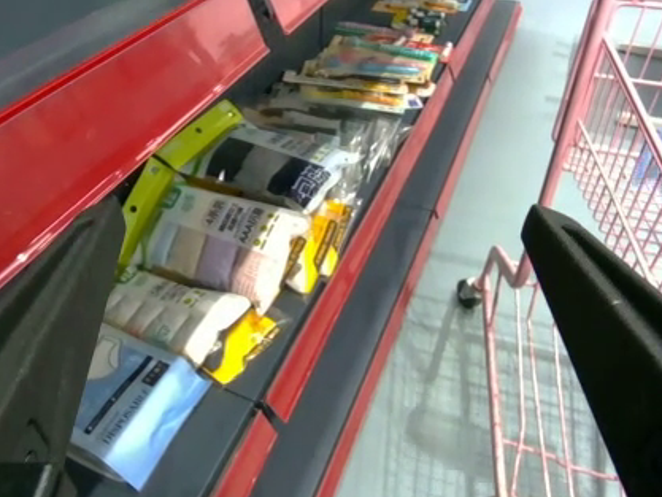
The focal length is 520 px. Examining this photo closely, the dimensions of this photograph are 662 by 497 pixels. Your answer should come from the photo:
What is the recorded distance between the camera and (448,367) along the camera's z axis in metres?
1.187

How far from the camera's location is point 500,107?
6.476 ft

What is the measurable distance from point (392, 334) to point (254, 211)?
577 mm

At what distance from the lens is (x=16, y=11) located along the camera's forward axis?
0.199 meters

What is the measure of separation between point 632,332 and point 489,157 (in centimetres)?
173.9

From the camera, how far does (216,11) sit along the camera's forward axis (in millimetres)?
231

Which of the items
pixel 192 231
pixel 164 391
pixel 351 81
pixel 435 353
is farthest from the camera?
pixel 435 353

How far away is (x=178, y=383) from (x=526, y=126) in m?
1.712

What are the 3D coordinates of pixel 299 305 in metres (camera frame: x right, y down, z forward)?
(-0.039, 0.069, 0.638)

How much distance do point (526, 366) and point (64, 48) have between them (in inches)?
47.74

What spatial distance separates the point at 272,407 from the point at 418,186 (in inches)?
38.55

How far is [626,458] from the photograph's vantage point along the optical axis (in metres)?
0.096

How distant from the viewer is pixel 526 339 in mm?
1263

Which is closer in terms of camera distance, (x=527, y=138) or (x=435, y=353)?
(x=435, y=353)

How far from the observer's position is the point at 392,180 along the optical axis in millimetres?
853

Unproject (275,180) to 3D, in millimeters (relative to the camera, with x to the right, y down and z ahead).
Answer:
(-70, -85, 658)

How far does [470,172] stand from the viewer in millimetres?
1678

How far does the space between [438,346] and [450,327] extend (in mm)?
63

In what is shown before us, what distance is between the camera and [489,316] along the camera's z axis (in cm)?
114.6

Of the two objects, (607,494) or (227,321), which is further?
(607,494)

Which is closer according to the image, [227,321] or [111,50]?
[111,50]

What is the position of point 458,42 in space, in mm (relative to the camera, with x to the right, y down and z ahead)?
(283, -464, 1206)

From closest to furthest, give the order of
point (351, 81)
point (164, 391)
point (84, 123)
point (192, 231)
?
1. point (84, 123)
2. point (164, 391)
3. point (192, 231)
4. point (351, 81)
